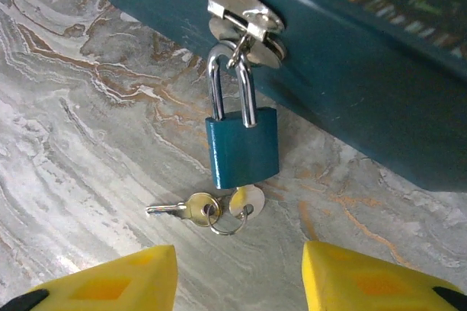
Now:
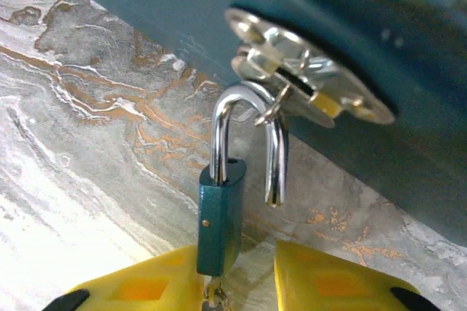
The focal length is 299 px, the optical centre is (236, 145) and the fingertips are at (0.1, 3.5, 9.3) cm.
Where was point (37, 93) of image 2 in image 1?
[81, 86]
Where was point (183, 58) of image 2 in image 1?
[187, 46]
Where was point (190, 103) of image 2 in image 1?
[196, 85]
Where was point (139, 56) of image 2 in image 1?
[156, 53]
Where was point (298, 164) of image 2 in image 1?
[285, 129]
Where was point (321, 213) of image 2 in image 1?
[307, 169]
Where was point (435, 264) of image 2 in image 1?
[412, 211]
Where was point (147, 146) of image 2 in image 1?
[163, 121]
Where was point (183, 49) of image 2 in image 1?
[185, 36]
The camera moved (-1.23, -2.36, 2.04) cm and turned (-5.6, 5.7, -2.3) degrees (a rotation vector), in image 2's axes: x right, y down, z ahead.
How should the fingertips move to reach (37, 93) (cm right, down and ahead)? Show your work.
Match in image 1: (81, 86)
Lens distortion: small
Without the rotation = (81, 86) rotated by (5.6, -5.7, 2.3) degrees = (40, 43)
Shift in y = 43 - 93 = -50 px
Pixels from centre = 43 - 145 = -102 px
Depth = (focal length * move down - pixels from centre * move ahead) / shift = (299 * (-2.36) - (-102) * 2.04) / (-50) = (-705.64 - (-208.08)) / (-50) = -497.56 / (-50) = 10.0 cm
Right of the camera = (x - centre x) * depth / focal length = (37 - 236) * 10.0 / 299 = -6.7 cm
Down from the camera = (y - centre y) * depth / focal length = (93 - 145) * 10.0 / 299 = -1.7 cm
From the fingertips = (right, down, depth) - fingertips = (-6.7, -1.7, 10.0) - (0.1, 3.5, 9.3) = (-6.8, -5.2, 0.7) cm
Is that point where the fingertips would close? no
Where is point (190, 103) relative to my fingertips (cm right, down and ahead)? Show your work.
Match in image 1: (196, 85)
Lens distortion: small
Without the rotation = (196, 85) rotated by (5.6, -5.7, 2.3) degrees = (167, 50)
Shift in y = 50 - 103 = -53 px
Pixels from centre = 50 - 145 = -95 px
Depth = (focal length * move down - pixels from centre * move ahead) / shift = (299 * (-2.36) - (-95) * 2.04) / (-53) = (-705.64 - (-193.8)) / (-53) = -511.84 / (-53) = 9.7 cm
Right of the camera = (x - centre x) * depth / focal length = (190 - 236) * 9.7 / 299 = -1.5 cm
Down from the camera = (y - centre y) * depth / focal length = (103 - 145) * 9.7 / 299 = -1.4 cm
From the fingertips = (right, down, depth) - fingertips = (-1.5, -1.4, 9.7) - (0.1, 3.5, 9.3) = (-1.6, -4.9, 0.4) cm
Is that point where the fingertips would close? no
